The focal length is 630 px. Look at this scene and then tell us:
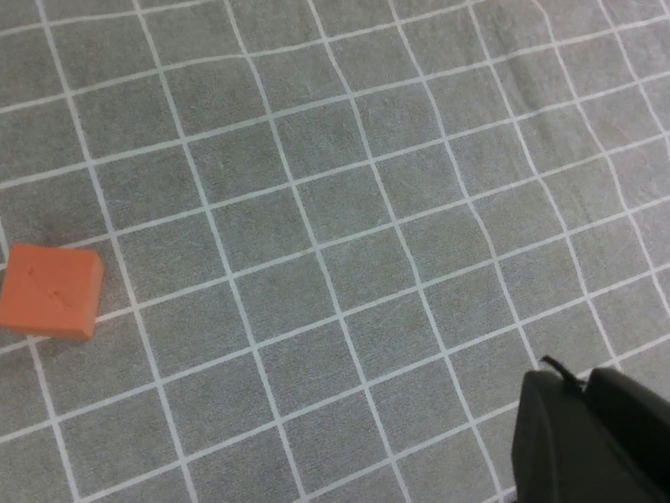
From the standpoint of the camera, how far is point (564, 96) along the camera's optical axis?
400 mm

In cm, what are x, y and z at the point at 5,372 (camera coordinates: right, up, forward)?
(-15.0, -5.5, 28.7)

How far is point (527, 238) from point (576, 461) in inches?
11.58

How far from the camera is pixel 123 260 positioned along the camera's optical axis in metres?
0.311

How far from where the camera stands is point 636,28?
42.8 centimetres

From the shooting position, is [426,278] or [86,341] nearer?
[86,341]

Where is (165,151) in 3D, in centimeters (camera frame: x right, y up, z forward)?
(-8.9, 5.3, 33.1)

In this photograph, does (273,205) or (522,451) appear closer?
(522,451)

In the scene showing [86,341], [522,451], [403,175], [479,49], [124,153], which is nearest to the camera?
[522,451]

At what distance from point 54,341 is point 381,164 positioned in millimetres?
193

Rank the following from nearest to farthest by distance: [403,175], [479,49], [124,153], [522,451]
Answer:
[522,451] < [124,153] < [403,175] < [479,49]

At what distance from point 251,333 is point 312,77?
14.9 cm

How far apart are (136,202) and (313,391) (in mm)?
131

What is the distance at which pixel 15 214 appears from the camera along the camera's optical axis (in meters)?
0.305

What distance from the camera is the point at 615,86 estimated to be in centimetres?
41.2

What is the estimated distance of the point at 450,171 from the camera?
367mm

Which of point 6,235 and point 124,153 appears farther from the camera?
point 124,153

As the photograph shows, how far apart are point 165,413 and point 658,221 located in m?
0.312

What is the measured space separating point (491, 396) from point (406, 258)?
0.287 ft

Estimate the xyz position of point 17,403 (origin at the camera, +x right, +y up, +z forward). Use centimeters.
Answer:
(-14.4, -6.9, 28.5)

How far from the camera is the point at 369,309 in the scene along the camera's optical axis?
0.336m

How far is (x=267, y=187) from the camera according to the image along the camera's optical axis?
339 mm

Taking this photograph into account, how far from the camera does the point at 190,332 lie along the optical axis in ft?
1.021
